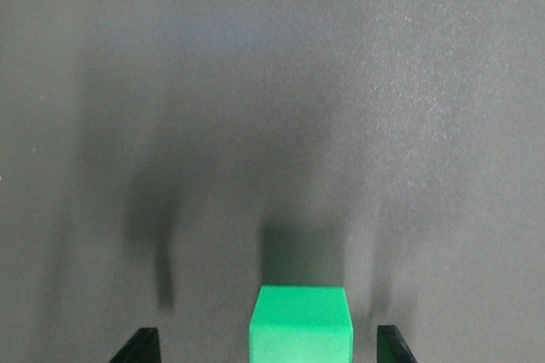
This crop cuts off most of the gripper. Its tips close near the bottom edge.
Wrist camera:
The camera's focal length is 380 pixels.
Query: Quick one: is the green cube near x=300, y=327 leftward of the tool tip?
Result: no
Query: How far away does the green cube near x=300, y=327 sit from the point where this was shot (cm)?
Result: 12.6
